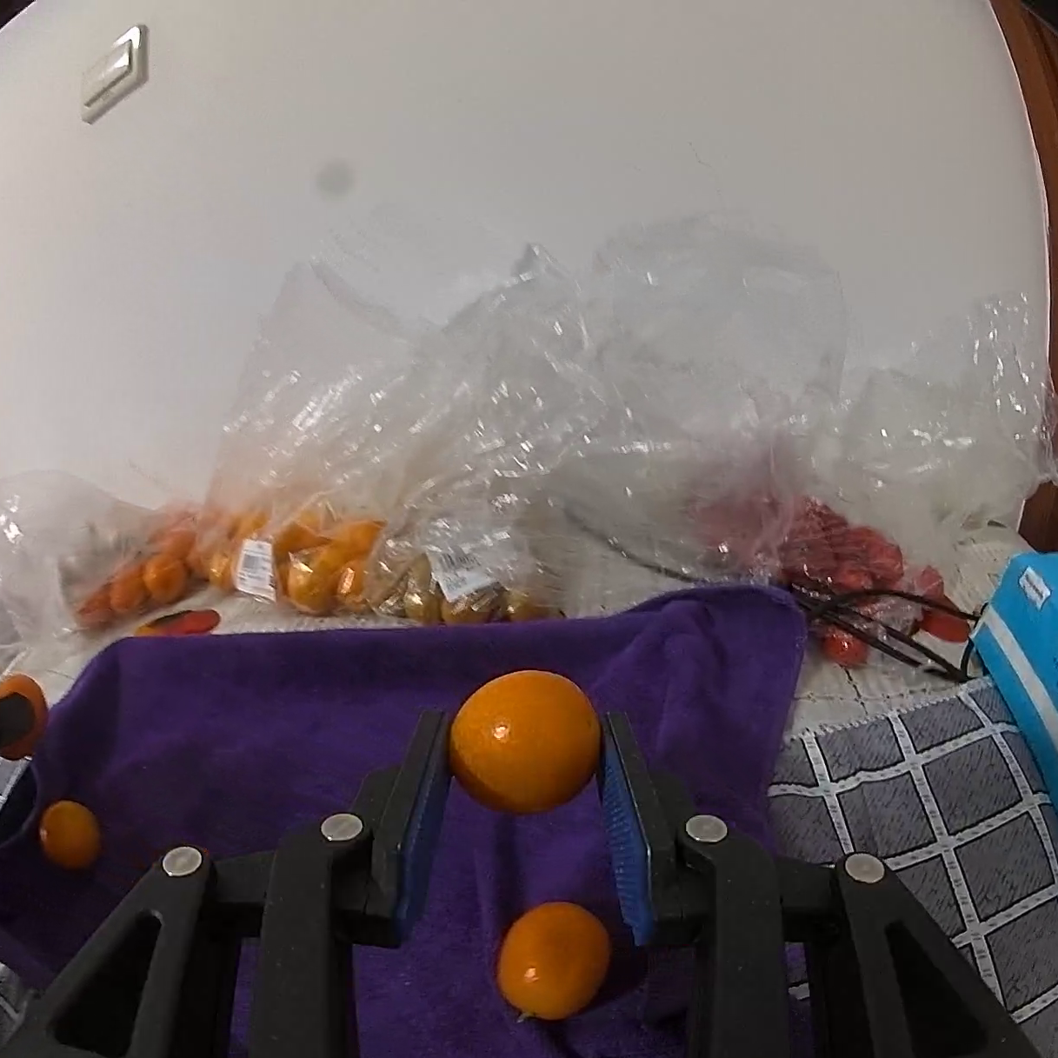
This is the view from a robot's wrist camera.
grip width for the large orange at [525, 739] (centimeters): 3.1
depth to the large orange at [525, 739] (centimeters): 10.3
the purple towel at [221, 743] depth value (centimeters): 23.4
